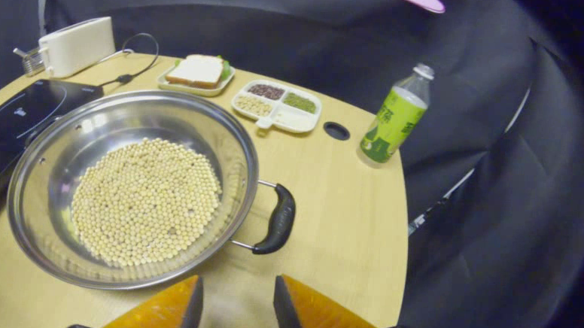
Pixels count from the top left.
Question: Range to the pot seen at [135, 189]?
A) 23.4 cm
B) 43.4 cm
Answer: A) 23.4 cm

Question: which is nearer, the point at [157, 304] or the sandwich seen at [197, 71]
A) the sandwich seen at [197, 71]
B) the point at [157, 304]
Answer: B) the point at [157, 304]

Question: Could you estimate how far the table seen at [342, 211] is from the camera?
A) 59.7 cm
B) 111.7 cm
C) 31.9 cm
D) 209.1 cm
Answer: C) 31.9 cm

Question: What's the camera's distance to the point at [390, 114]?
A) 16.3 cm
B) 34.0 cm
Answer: B) 34.0 cm

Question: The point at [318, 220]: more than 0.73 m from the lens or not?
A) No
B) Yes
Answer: A) No

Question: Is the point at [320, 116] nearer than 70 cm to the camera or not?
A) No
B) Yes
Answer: B) Yes

